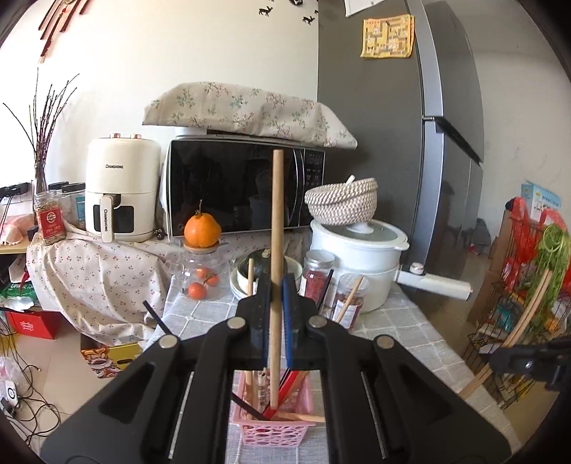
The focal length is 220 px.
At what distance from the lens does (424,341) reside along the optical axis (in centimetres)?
33.4

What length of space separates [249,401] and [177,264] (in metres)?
0.349

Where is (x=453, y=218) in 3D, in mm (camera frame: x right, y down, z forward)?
(631, -20, 591)

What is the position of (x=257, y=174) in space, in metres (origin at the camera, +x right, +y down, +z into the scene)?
(-0.048, -0.134, 0.572)

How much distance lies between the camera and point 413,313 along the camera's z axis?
1.399 feet

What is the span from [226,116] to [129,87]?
0.517 metres

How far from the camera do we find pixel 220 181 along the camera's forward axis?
532 mm

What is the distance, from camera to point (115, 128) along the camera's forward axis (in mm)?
593

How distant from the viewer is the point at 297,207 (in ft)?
2.117

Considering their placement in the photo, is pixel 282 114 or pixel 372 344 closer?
pixel 372 344

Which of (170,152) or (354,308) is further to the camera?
(170,152)

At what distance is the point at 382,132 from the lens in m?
0.627

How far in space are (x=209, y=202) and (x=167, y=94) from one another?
28.7cm

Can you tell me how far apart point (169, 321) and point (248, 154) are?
436 millimetres

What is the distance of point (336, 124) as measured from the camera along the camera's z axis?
1.938 ft

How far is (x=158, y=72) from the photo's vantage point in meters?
0.603

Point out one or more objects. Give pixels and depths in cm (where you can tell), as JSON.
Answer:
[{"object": "pink perforated basket", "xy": [271, 433]}, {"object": "light wooden stick", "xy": [276, 214], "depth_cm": 14.1}]

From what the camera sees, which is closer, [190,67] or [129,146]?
[129,146]
